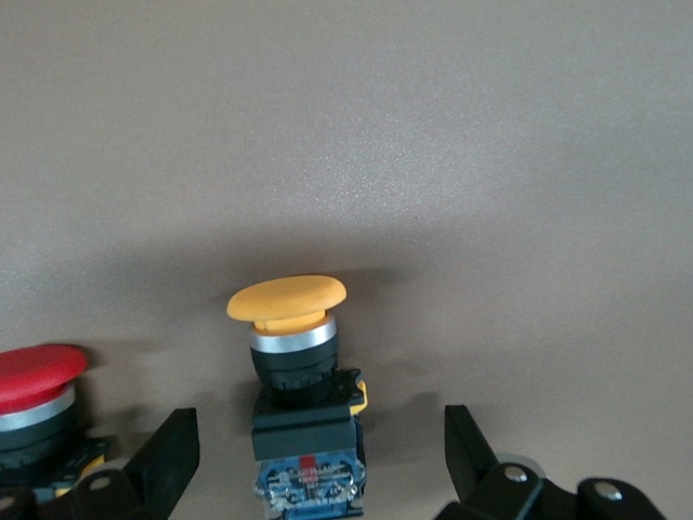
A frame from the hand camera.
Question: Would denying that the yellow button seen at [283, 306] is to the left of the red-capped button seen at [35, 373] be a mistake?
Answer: No

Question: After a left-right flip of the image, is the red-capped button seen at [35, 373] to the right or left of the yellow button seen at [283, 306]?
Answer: Right

